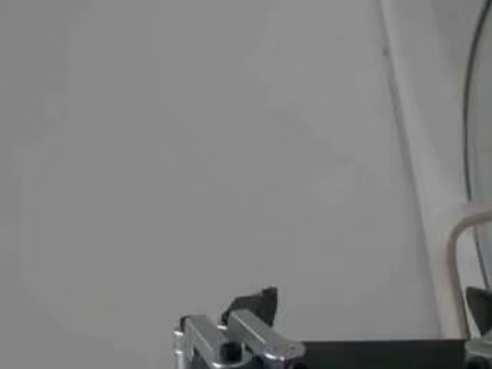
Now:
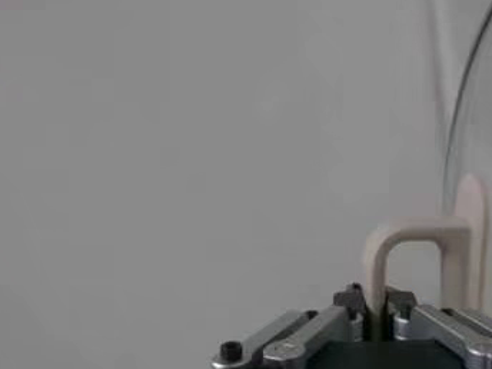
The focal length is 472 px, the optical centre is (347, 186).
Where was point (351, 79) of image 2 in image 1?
[307, 109]
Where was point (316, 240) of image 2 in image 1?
[284, 276]
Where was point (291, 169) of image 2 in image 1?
[252, 205]
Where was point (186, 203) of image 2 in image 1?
[146, 248]
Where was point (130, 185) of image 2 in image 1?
[86, 232]
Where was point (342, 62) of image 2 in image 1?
[297, 92]
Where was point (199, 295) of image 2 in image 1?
[166, 340]
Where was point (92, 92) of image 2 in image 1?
[39, 140]
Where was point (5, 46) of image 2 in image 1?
out of view
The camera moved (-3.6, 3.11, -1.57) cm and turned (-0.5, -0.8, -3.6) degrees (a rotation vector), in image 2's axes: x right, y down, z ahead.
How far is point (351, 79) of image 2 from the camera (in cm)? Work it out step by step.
In image 1: (307, 109)
Lens distortion: small
Without the rotation = (307, 109) rotated by (0.5, 0.8, 3.6) degrees = (319, 103)
Shift in x = 319 - 351 = -32 px
Pixels from centre = 319 - 347 = -28 px
Depth = (focal length · move right - pixels from centre · move ahead) / shift = (472 · (-3.6) - (-28) · (-1.57)) / (-32) = (-1699.2 - 43.96) / (-32) = -1743.16 / (-32) = 54.5 cm
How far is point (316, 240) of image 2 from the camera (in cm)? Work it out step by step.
In image 1: (284, 276)
Lens distortion: small
Without the rotation = (284, 276) rotated by (0.5, 0.8, 3.6) degrees = (285, 268)
Shift in x = 285 - 316 = -31 px
Pixels from centre = 285 - 347 = -62 px
Depth = (focal length · move right - pixels from centre · move ahead) / shift = (472 · (-3.6) - (-62) · (-1.57)) / (-31) = (-1699.2 - 97.34) / (-31) = -1796.54 / (-31) = 58.0 cm
